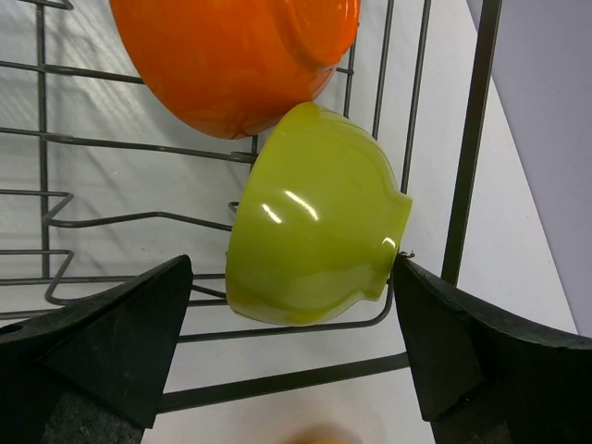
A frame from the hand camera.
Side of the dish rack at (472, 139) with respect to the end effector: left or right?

Right.

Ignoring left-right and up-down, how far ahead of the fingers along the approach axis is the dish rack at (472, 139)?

5.8 cm.

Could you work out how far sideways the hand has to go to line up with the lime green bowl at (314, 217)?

0.9 cm to the right.

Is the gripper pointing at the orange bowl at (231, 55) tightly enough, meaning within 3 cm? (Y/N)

N.

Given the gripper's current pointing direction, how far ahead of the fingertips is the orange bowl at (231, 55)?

4.8 cm.

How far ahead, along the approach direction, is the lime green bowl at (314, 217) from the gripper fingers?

0.5 cm.

